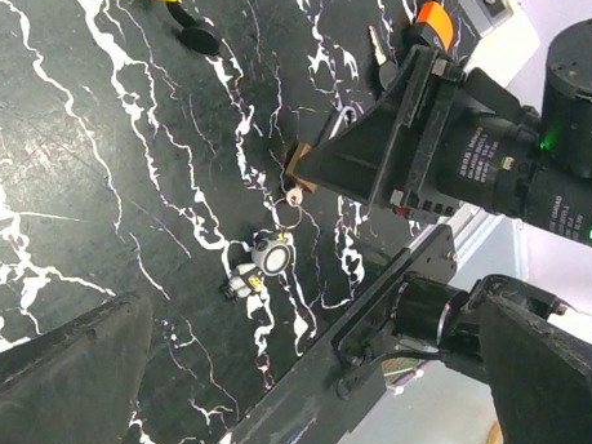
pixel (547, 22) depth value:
578mm.
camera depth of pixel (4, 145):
272mm.
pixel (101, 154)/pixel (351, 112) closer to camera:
Pixel (101, 154).
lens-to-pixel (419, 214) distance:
348mm.
